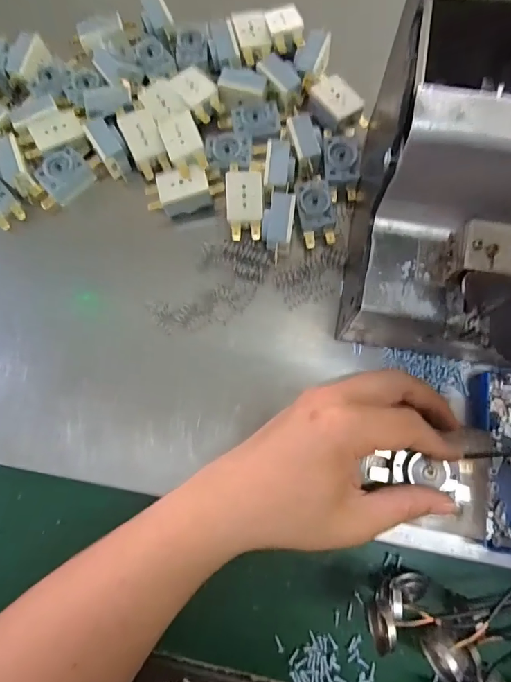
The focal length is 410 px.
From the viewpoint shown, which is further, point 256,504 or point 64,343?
point 64,343

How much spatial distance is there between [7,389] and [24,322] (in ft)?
0.170

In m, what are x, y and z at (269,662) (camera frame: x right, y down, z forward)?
(0.009, 0.213, 0.275)

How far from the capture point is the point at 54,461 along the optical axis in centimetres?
28.3

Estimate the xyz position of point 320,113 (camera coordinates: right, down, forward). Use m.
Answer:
(0.051, -0.181, 0.329)

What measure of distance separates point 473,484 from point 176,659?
225 mm

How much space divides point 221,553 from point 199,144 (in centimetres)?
27.5

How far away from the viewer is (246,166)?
31.4 cm

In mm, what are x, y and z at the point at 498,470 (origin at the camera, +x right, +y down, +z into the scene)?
(158, 84, 269)

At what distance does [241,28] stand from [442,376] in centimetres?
31.6

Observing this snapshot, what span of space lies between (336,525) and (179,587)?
0.093 metres

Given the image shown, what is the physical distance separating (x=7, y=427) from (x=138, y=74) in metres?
0.293

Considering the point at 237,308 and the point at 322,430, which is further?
the point at 237,308

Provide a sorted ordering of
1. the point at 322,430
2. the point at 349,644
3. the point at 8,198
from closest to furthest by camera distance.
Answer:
the point at 322,430
the point at 349,644
the point at 8,198

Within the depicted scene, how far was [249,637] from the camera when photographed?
28.1 cm

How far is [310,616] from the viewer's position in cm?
28.0

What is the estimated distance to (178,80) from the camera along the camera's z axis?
0.331 metres

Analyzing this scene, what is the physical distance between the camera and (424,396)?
23.4 cm

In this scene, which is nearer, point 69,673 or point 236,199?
point 69,673

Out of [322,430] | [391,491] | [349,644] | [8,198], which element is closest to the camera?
[322,430]

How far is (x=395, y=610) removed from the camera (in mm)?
226

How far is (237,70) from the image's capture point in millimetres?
328

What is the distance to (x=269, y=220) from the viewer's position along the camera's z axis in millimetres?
297
